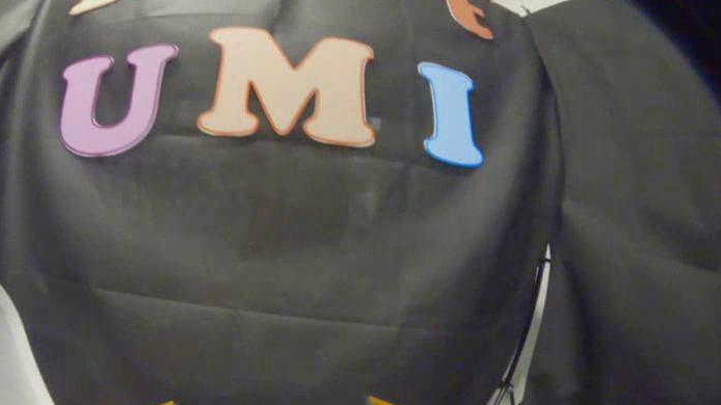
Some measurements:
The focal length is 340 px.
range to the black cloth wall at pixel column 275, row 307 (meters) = 0.597
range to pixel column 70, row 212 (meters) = 0.531
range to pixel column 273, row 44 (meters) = 0.673
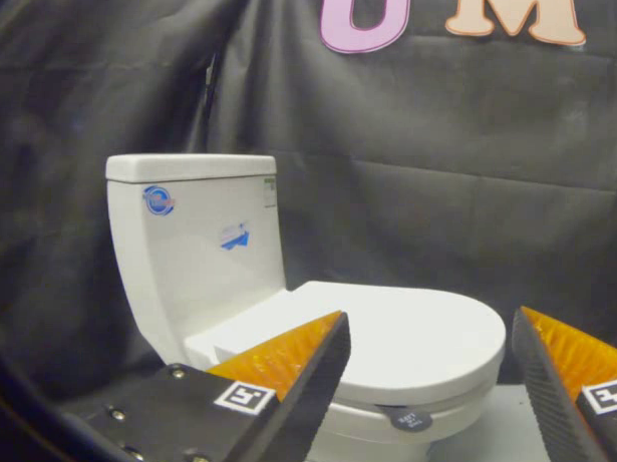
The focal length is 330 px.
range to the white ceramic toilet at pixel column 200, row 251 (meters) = 0.530
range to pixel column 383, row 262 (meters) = 0.824
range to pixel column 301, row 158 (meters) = 0.884
